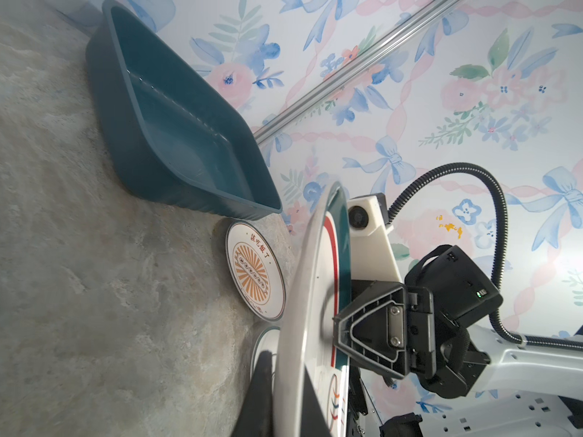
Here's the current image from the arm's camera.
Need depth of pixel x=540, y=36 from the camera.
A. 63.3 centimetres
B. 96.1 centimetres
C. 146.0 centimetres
A
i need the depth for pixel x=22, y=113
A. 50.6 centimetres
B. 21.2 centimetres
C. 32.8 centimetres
B
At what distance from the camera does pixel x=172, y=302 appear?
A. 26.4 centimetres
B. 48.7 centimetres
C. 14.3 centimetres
A
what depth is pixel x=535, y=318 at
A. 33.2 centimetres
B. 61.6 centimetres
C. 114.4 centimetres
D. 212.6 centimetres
B
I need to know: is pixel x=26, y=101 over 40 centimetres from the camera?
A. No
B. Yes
A
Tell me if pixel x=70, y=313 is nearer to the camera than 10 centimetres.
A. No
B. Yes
A
